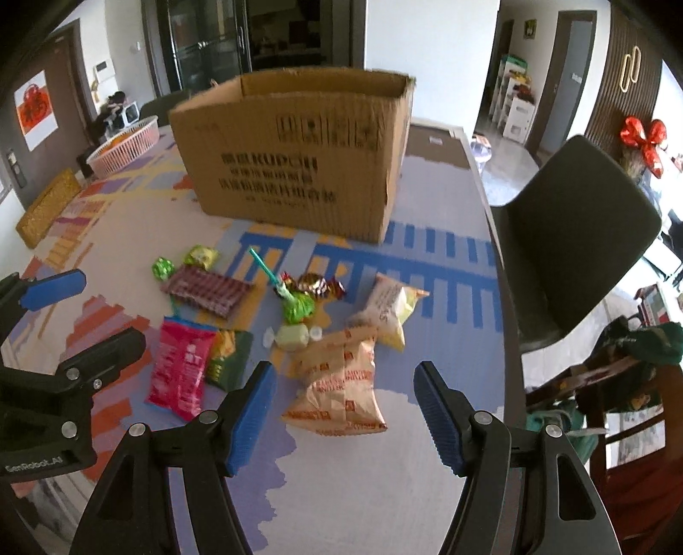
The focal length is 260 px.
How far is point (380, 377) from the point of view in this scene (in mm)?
189

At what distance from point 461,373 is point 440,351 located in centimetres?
2.5

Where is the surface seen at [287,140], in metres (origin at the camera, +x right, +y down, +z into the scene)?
(-0.046, -0.123, 0.182)

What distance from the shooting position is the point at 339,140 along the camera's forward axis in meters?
0.173

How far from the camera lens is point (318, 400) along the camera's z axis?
0.464 feet

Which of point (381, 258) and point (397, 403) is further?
point (381, 258)

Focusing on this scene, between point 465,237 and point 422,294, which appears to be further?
point 465,237

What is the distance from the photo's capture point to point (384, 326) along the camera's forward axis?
188 millimetres

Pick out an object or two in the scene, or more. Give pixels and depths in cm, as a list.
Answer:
- pale bag [391, 310]: 18.8 cm
- tan bag [342, 384]: 14.8 cm

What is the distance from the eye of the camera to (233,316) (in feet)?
0.709

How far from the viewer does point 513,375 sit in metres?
0.183

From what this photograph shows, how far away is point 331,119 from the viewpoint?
0.519 feet

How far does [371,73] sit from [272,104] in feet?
0.492

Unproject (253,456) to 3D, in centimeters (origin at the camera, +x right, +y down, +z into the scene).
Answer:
(-6.5, 11.5, 15.3)

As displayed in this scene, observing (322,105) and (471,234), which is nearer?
(322,105)

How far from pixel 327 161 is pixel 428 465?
24.2 cm

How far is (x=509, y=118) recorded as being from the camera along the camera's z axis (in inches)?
86.63

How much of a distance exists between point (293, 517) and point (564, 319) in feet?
1.988
